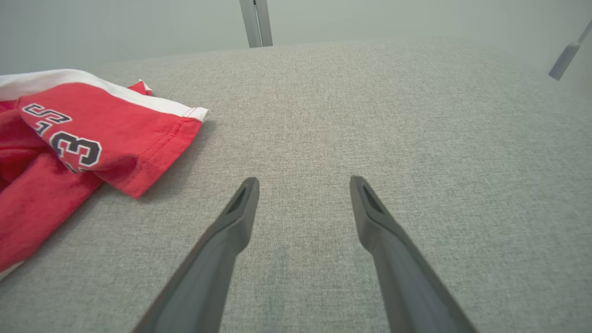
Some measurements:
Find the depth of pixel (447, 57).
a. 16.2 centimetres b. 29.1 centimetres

b

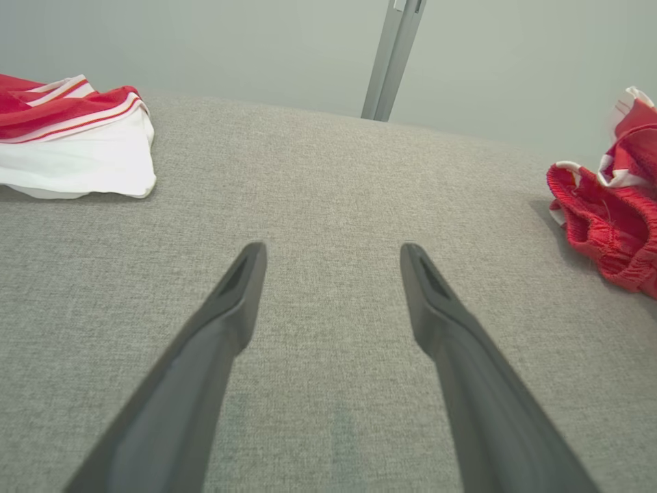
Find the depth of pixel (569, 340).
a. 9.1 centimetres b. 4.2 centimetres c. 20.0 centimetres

c

